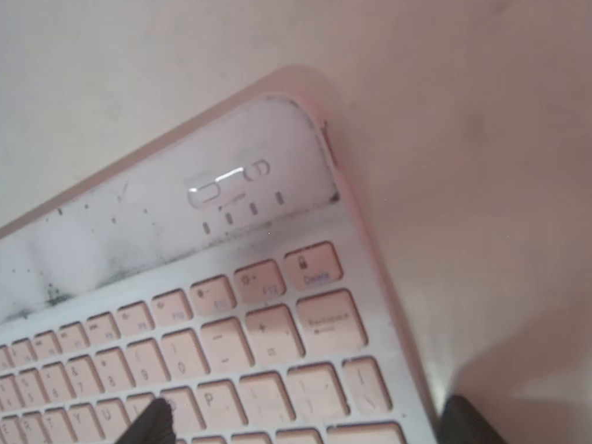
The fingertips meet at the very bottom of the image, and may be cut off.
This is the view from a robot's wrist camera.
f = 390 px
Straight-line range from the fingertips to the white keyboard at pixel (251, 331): 1.1 in.
